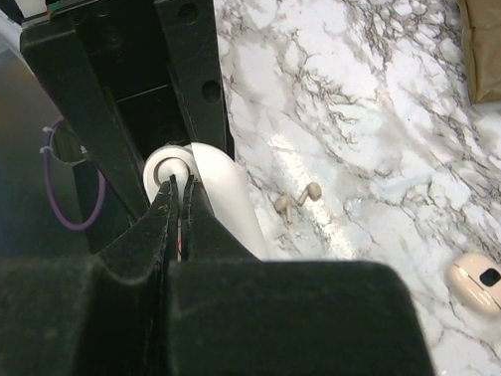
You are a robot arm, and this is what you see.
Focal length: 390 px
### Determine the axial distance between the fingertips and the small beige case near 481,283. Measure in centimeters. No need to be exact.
4 centimetres.

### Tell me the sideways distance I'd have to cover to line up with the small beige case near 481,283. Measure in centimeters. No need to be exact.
27 centimetres right.

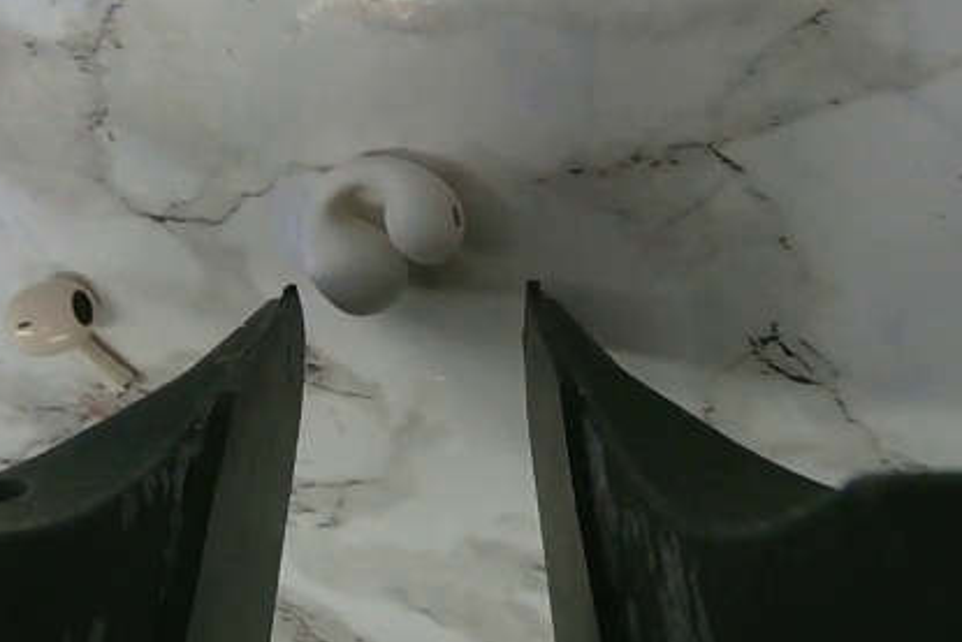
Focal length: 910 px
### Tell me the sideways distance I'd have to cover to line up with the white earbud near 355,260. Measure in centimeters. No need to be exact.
1 centimetre left.

